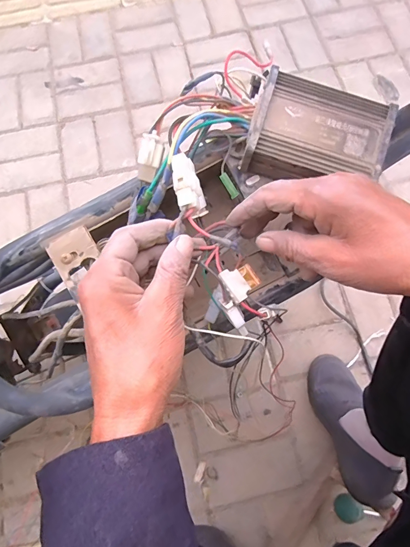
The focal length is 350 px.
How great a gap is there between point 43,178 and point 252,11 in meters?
0.825

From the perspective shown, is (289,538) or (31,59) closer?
(289,538)

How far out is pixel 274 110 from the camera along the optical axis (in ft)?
0.884

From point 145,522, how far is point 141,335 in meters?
0.095

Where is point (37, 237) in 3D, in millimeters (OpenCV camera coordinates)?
(-145, -31, 304)

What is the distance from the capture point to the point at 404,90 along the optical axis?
980 mm

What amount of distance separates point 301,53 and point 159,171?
100.2cm

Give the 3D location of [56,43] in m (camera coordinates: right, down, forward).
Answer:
(-0.451, -0.699, 1.064)

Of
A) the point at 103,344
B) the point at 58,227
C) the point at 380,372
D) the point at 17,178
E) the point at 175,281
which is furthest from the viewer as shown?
the point at 17,178

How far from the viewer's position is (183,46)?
1.056 m

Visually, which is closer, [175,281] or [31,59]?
[175,281]

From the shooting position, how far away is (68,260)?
1.002 ft

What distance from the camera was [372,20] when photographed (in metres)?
1.057

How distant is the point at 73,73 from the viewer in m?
1.035

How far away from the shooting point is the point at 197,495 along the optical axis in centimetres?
69.8

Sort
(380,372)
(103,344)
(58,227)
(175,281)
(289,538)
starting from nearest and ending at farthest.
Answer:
1. (103,344)
2. (175,281)
3. (58,227)
4. (380,372)
5. (289,538)

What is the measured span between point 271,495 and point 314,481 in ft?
0.295

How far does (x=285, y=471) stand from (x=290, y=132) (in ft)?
2.225

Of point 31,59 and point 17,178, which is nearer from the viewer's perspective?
point 17,178

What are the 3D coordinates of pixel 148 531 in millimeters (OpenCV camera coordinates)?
(-29, 133, 180)

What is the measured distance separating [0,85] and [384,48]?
1133 mm

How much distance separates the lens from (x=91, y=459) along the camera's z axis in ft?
0.607

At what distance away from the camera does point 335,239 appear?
22.5 centimetres
